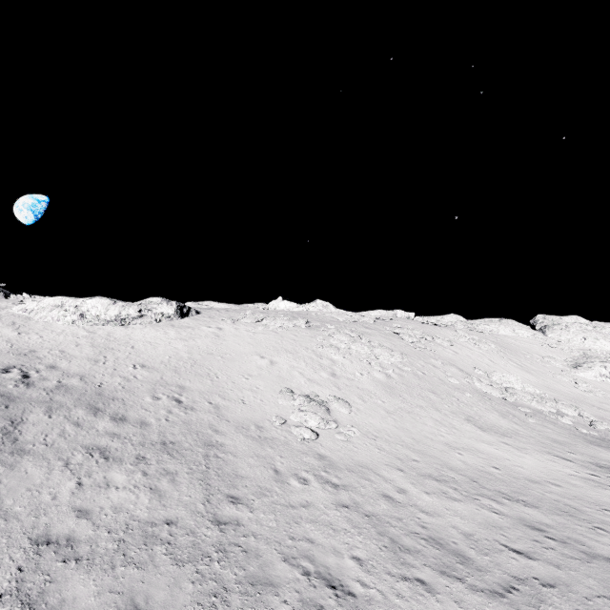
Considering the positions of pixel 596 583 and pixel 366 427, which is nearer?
pixel 596 583

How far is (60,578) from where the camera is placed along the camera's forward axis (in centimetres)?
646

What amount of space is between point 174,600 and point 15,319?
30.1 m

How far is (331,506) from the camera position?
10328 millimetres

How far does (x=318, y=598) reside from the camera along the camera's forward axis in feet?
22.9

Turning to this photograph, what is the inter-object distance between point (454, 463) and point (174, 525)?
41.2 ft

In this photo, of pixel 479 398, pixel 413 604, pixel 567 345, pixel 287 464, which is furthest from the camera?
pixel 567 345

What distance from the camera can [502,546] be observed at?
9.59 metres

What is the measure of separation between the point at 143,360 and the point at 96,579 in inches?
609

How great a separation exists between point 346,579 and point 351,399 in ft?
39.9

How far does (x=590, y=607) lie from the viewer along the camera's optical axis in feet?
25.5

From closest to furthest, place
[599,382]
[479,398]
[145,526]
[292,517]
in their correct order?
[145,526] < [292,517] < [479,398] < [599,382]

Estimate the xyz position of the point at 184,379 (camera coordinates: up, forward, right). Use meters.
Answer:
(-4.58, 18.66, -7.38)

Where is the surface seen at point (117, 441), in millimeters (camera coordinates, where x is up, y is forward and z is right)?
(-5259, 11727, -7201)

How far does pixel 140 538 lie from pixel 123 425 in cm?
618

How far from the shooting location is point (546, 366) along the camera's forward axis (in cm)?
3856

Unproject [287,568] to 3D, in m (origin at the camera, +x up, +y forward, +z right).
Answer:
(-6.60, 7.64, -0.44)

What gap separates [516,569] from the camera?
871 cm

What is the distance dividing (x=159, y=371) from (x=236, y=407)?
635 cm

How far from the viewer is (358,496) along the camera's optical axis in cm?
1115

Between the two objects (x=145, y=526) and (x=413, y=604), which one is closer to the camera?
(x=413, y=604)

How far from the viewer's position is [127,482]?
971 centimetres

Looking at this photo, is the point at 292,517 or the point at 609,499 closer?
the point at 292,517
